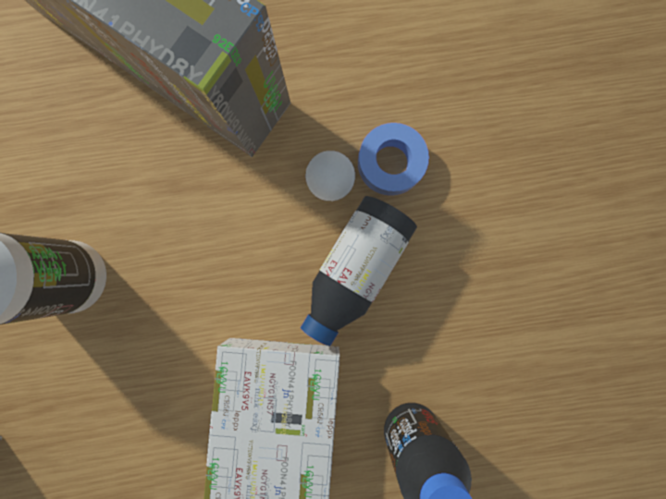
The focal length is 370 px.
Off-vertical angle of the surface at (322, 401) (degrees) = 90
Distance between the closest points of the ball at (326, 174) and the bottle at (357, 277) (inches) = 0.5
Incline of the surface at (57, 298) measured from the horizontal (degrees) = 90
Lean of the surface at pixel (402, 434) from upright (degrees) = 0
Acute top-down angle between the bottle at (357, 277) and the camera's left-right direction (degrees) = 59
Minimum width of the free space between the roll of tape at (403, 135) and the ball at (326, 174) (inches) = 0.3
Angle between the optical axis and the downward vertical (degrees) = 3
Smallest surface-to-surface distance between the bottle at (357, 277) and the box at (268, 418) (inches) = 0.2
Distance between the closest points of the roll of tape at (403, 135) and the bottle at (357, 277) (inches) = 0.6
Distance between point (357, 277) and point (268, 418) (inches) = 5.3
